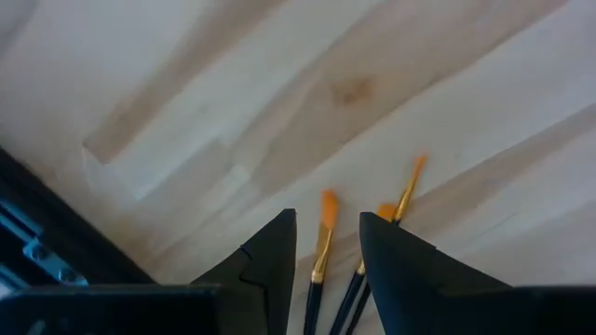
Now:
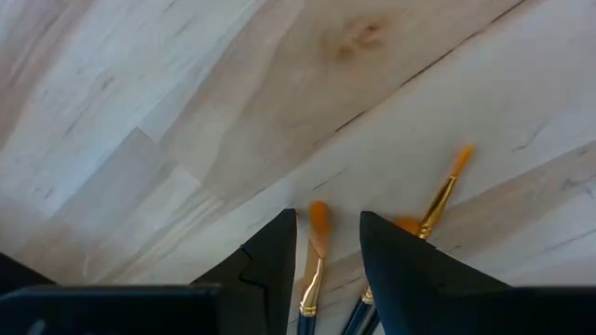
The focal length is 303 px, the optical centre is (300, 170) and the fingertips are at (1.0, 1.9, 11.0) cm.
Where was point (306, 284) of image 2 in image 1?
[317, 257]
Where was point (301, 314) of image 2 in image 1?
[312, 282]
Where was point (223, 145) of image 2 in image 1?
[268, 151]
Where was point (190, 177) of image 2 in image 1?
[245, 172]
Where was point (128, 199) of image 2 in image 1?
[199, 187]
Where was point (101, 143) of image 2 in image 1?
[188, 146]
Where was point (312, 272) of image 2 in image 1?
[323, 244]
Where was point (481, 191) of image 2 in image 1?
[433, 187]
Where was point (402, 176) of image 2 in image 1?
[382, 175]
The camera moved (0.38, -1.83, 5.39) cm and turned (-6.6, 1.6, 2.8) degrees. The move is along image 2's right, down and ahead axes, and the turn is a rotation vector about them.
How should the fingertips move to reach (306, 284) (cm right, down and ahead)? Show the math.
Same point in image 1: (317, 257)
Lens distortion: small
Without the rotation = (317, 257) rotated by (6.6, -1.6, -2.8) degrees = (311, 219)
Shift in y = 219 - 284 = -65 px
Pixels from centre = 219 - 170 = 49 px
Depth = (focal length * move down - pixels from centre * move ahead) / shift = (303 * (-1.83) - 49 * 5.39) / (-65) = (-554.49 - 264.11) / (-65) = -818.6 / (-65) = 12.6 cm
Right of the camera = (x - centre x) * depth / focal length = (306 - 300) * 12.6 / 303 = 0.2 cm
Down from the camera = (y - centre y) * depth / focal length = (284 - 170) * 12.6 / 303 = 4.7 cm
Offset = (right, down, depth) - fingertips = (0.2, 4.7, 12.6) - (1.0, 1.9, 11.0) = (-0.8, 2.8, 1.6) cm
Between the fingers? no
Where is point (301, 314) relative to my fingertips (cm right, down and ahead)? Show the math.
Same point in image 1: (312, 282)
Lens distortion: small
Without the rotation = (312, 282) rotated by (6.6, -1.6, -2.8) degrees = (308, 243)
Shift in y = 243 - 314 = -71 px
Pixels from centre = 243 - 170 = 73 px
Depth = (focal length * move down - pixels from centre * move ahead) / shift = (303 * (-1.83) - 73 * 5.39) / (-71) = (-554.49 - 393.47) / (-71) = -947.96 / (-71) = 13.4 cm
Right of the camera = (x - centre x) * depth / focal length = (301 - 300) * 13.4 / 303 = 0.0 cm
Down from the camera = (y - centre y) * depth / focal length = (314 - 170) * 13.4 / 303 = 6.4 cm
Offset = (right, down, depth) - fingertips = (0.0, 6.4, 13.4) - (1.0, 1.9, 11.0) = (-1.0, 4.5, 2.4) cm
Between the fingers? no
